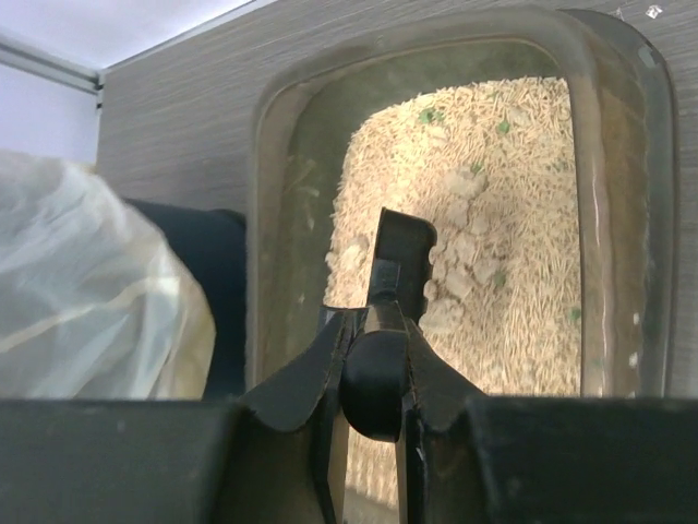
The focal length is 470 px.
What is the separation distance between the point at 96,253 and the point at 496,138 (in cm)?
25.4

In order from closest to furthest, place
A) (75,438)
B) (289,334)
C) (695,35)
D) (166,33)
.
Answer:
1. (75,438)
2. (695,35)
3. (289,334)
4. (166,33)

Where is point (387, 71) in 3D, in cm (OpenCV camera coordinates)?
(2.6, -12.7, 31.4)

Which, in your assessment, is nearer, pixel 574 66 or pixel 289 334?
pixel 574 66

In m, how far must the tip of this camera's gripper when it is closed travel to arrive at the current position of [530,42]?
0.140

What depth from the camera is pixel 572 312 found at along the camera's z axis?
26.3 centimetres

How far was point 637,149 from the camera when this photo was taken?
200 millimetres

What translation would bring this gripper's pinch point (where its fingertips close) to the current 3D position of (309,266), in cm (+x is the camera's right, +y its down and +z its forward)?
(-3.8, -1.6, 22.9)

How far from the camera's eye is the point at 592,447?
31 millimetres

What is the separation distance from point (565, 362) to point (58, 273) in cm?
29.0

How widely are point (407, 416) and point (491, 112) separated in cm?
27.1

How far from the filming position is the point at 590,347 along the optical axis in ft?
0.620

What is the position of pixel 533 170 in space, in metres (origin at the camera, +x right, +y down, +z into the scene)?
(0.113, -0.056, 0.281)

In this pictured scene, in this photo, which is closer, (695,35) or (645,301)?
(645,301)

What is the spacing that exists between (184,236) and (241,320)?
85 mm

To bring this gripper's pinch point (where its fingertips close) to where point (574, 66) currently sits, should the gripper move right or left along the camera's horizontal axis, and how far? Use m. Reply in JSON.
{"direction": "right", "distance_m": 0.082}

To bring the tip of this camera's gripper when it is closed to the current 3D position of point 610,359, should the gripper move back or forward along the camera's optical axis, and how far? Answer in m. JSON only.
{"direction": "forward", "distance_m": 0.037}

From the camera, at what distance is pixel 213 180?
20.48 inches

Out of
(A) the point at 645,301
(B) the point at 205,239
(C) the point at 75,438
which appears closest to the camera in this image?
(C) the point at 75,438

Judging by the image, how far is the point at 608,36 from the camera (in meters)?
0.218

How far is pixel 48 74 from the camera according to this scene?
0.729m

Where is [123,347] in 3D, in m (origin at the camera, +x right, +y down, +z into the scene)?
(-0.138, 0.053, 0.299)

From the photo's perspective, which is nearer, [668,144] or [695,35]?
[668,144]

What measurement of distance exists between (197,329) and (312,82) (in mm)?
178

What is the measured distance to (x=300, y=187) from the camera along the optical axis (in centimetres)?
36.8

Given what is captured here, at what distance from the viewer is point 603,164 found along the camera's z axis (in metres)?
0.181

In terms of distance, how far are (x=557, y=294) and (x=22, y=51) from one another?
784mm
